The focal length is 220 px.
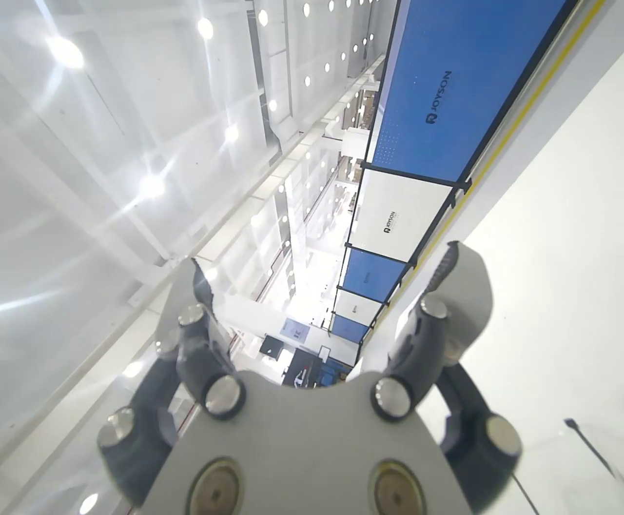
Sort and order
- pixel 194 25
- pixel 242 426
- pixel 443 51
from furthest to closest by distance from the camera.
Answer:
1. pixel 194 25
2. pixel 443 51
3. pixel 242 426

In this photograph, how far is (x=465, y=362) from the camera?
363 mm

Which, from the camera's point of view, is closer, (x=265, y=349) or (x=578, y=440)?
(x=578, y=440)

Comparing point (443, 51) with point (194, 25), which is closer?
point (443, 51)

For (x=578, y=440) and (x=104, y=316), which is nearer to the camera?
(x=578, y=440)

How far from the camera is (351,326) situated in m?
4.44

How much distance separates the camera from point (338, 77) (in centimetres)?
555.3

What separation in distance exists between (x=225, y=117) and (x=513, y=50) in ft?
12.45

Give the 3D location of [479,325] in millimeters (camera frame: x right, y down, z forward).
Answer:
(56, 30, 78)

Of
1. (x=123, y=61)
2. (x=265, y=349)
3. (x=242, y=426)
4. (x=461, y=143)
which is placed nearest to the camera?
(x=242, y=426)

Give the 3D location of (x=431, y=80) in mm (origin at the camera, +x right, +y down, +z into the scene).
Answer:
(735, -1124, 1508)

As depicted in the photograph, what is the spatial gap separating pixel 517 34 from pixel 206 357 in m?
1.84

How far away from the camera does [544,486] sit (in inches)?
7.33

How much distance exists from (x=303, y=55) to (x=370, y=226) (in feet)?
13.30

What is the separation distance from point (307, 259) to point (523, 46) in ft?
17.94

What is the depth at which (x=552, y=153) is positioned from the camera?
0.31m

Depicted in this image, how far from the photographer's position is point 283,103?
14.782 feet

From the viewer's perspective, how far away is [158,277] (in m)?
3.60

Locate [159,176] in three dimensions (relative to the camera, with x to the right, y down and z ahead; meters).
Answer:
(-2.383, -0.936, 3.107)

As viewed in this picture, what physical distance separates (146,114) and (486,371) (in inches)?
155.22

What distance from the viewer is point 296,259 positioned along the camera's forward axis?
5938 millimetres

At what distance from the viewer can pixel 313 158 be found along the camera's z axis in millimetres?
5439

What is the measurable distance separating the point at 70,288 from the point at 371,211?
12.603ft
